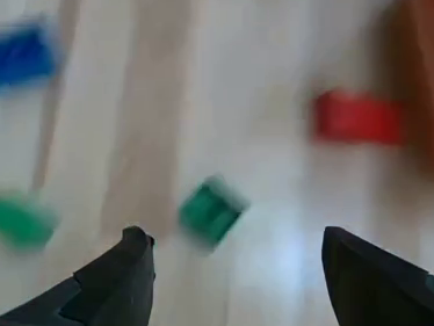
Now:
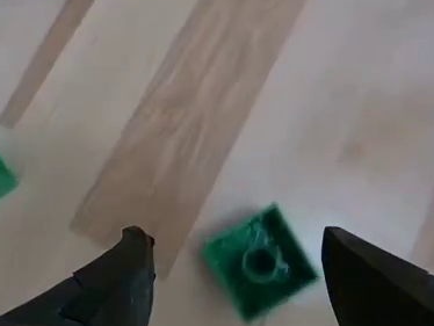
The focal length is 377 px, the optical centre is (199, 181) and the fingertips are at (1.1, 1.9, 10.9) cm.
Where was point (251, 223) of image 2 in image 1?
[203, 190]
